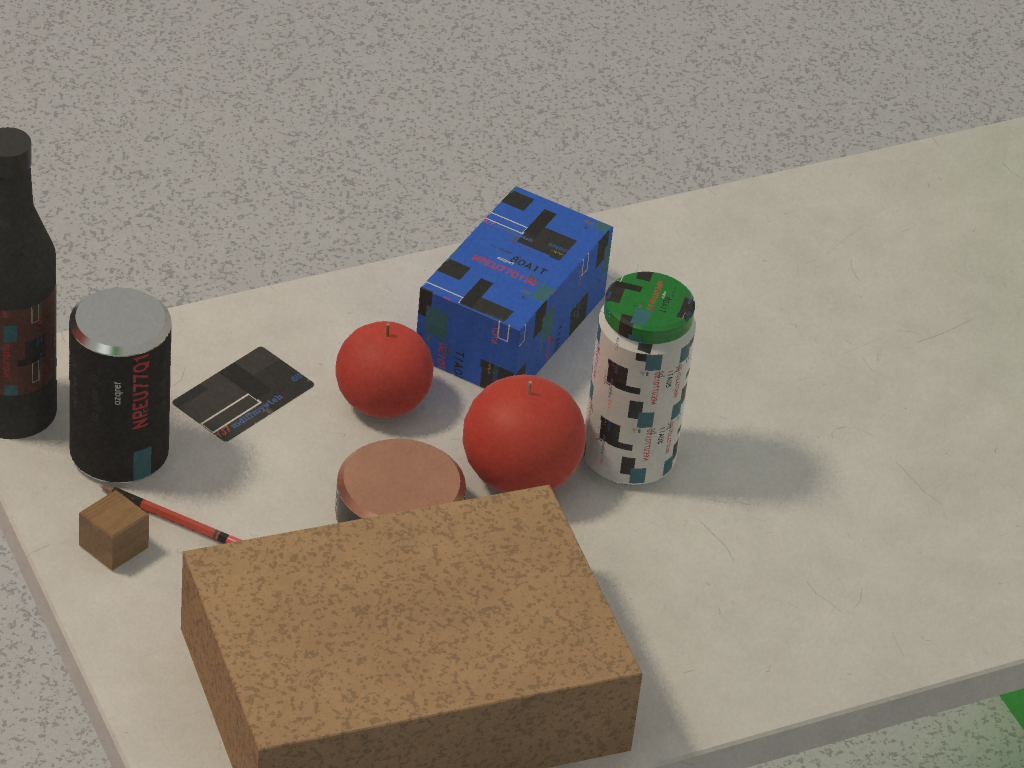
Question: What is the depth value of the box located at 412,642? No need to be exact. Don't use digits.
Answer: Two hundred twenty-three centimetres

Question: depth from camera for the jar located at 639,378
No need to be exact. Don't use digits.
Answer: Two hundred thirty-eight centimetres

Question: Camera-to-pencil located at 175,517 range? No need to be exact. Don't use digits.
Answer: Two hundred thirty-eight centimetres

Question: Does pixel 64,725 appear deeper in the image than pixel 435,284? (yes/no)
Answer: Yes

